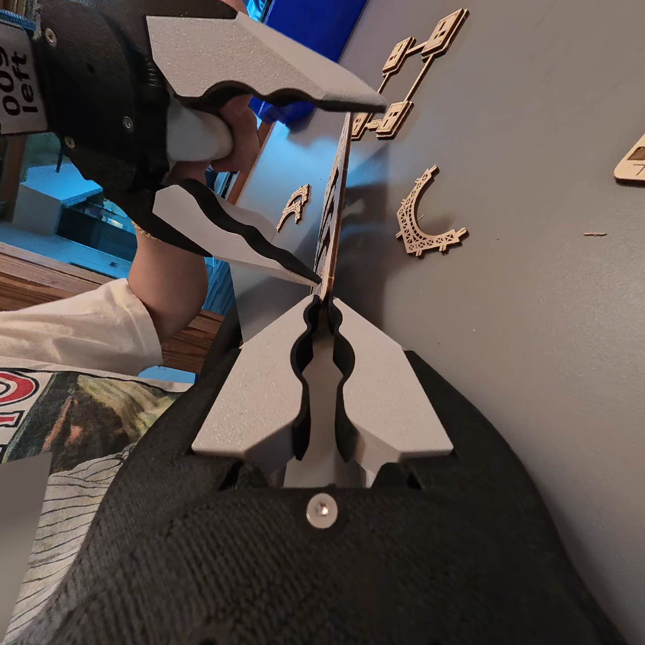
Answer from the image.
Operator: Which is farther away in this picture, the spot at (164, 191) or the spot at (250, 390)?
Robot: the spot at (164, 191)
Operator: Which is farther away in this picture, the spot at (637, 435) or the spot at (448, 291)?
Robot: the spot at (448, 291)
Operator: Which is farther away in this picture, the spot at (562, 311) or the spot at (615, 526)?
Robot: the spot at (562, 311)
